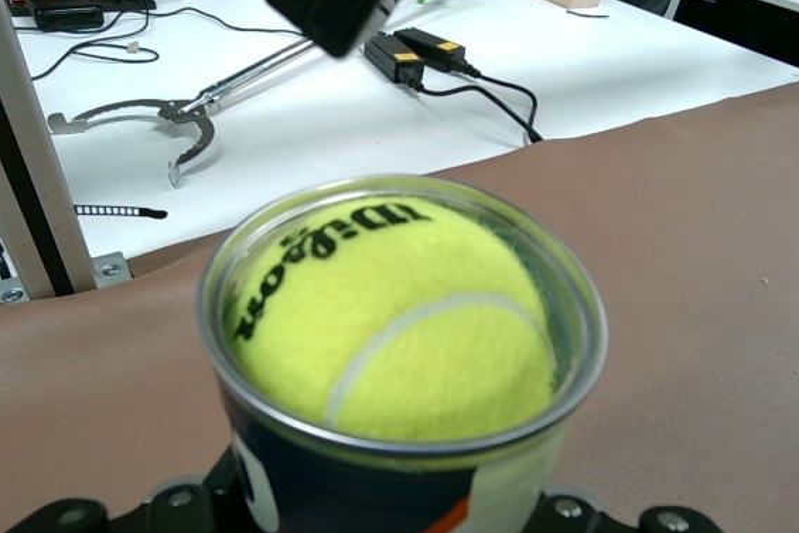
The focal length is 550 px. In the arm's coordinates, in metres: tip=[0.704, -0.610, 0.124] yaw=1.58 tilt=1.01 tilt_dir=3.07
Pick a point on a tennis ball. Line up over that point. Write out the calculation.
Tennis ball: pixel (388, 321)
Spot straight below the gripper: (375, 470)
Error right in the image ≈ -0.003 m
Error up in the image ≈ -0.016 m, after correcting for the viewing angle (in raw pixels, the point is above the landing spot)
Image right, in the arm's axes = (cos(yaw), sin(yaw)) = (cos(1.58), sin(1.58)) = (-0.009, 1.000)
Image up, in the arm's axes = (-sin(yaw), cos(yaw)) = (-1.000, -0.009)
Move = error right × image right + error up × image up = -0.003 × (-0.009, 1.000) + (-0.016) × (-1.000, -0.009) = (0.016, -0.003) m
Target = tip + move = (0.704, -0.610) + (0.016, -0.003) = (0.720, -0.613) m
Length of the move = √(0.016² + (-0.003)²) = 0.016 m
Lined up before the move (within 0.02 m)? 0.016 < 0.02, so yes
